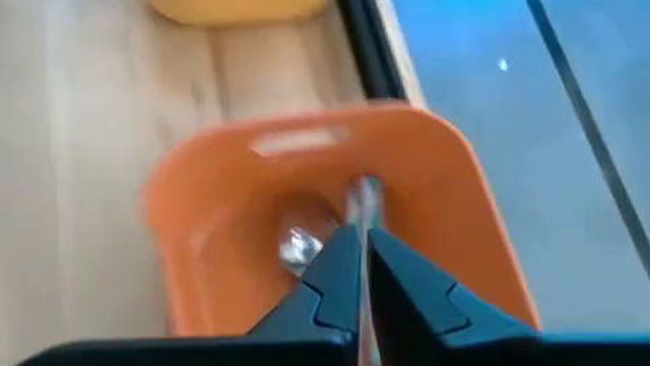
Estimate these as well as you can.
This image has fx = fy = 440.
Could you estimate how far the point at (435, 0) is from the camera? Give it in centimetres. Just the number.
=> 157.0
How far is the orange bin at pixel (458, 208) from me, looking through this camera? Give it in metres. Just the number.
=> 0.208
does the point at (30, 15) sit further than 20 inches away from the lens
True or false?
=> false
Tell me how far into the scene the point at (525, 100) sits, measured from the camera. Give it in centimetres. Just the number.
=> 152.4
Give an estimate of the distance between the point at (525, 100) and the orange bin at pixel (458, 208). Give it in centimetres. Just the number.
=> 149.6
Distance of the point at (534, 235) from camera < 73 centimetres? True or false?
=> false
